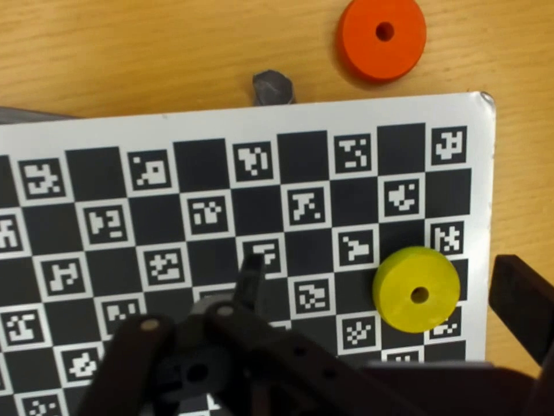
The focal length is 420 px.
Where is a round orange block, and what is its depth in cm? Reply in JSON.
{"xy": [381, 30], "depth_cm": 17.7}
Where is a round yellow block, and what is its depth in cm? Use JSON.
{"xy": [417, 281], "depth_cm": 17.5}
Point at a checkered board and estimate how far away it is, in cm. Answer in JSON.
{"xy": [102, 215], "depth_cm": 16.6}
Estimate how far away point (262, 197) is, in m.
0.171
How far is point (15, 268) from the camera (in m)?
0.168
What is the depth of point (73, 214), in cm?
16.5
